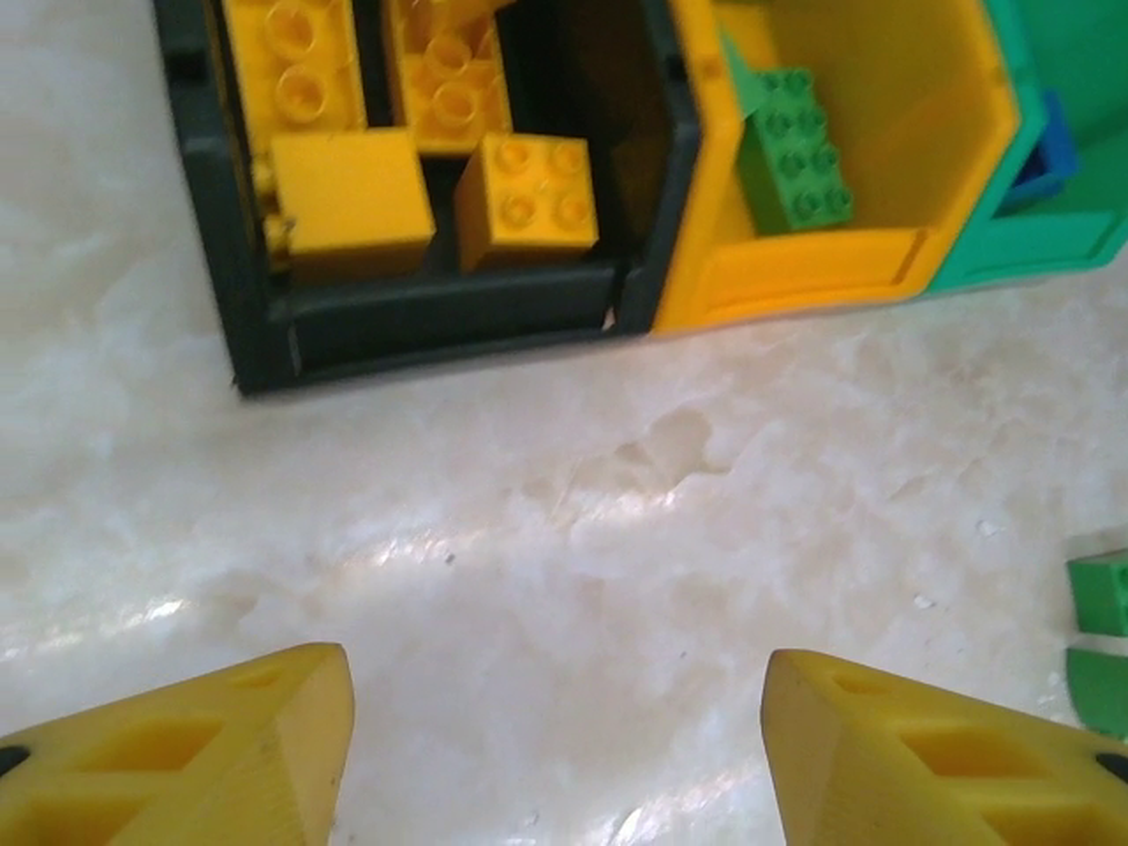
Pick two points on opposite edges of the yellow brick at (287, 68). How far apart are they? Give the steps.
True size: about 3.3 cm
Opposite edges: (239, 78), (356, 56)
Size in the image = sqrt((356 - 239)^2 + (78 - 56)^2) = 119 px
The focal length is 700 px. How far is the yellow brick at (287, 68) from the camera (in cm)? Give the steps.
Depth = focal length * true size / size in the image = 700 * 3.3 / 119 = 19.4 cm
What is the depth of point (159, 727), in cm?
7.1
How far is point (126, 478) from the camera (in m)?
0.186
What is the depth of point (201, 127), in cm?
13.1
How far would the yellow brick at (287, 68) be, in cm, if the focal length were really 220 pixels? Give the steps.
Depth = focal length * true size / size in the image = 220 * 3.3 / 119 = 6.1 cm
